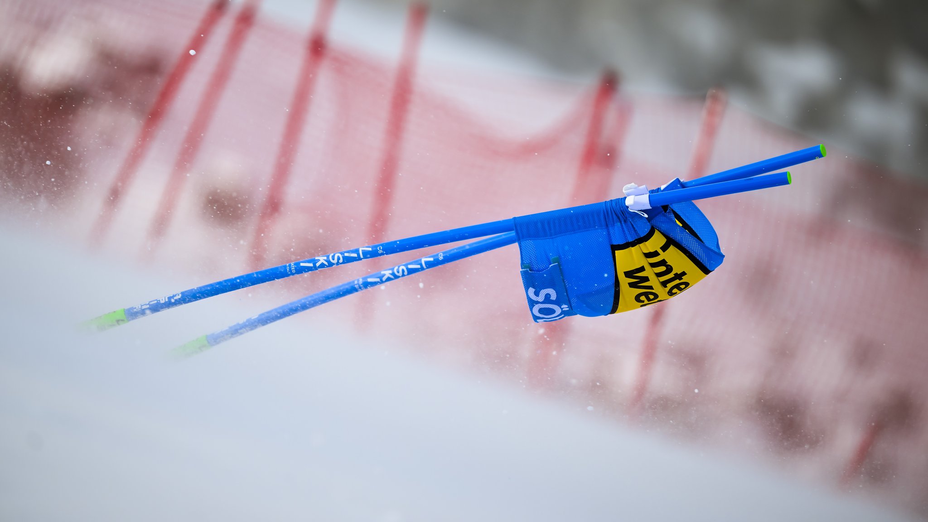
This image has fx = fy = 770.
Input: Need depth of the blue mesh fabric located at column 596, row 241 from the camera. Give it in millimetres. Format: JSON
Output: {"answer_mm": 1971}
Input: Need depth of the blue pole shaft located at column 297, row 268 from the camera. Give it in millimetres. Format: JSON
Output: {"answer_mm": 2029}
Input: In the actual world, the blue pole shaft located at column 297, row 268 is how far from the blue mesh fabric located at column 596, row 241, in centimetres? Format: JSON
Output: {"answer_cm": 78.7}
